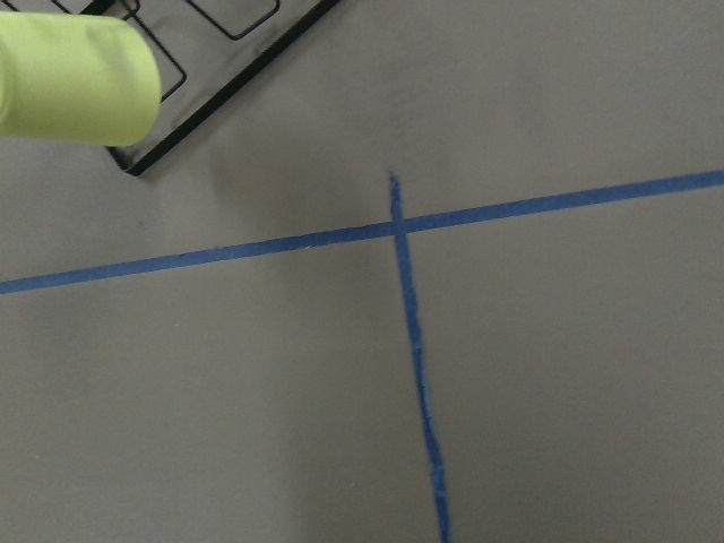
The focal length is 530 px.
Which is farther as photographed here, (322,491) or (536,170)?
(322,491)

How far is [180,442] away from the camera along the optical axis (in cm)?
39.3

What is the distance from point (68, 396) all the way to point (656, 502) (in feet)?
1.398

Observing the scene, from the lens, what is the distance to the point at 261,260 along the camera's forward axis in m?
0.382

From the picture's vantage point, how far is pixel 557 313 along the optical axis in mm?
342

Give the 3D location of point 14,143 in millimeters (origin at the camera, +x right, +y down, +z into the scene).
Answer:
(-282, -106, 423)

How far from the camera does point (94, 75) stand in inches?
10.48

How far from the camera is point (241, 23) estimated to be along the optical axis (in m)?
0.382

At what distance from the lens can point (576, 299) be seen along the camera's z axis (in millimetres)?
340

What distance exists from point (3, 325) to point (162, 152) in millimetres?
195

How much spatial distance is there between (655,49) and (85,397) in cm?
47.3

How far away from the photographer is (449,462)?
0.354m

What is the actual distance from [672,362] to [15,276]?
485 mm

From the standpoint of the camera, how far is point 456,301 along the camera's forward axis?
0.354 m

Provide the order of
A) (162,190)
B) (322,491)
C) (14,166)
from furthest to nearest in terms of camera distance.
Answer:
(14,166) → (162,190) → (322,491)

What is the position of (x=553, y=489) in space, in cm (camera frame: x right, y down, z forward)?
(12.4, 14.0, 34.1)

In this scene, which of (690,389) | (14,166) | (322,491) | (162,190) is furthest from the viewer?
(14,166)

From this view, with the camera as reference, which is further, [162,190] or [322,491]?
[162,190]

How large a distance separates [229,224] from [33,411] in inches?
8.71

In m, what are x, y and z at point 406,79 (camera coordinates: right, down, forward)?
(0.030, -0.134, 0.363)

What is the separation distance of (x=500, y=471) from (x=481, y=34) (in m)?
0.292

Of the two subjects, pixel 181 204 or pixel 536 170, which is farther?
pixel 181 204

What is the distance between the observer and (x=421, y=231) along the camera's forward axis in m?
0.359
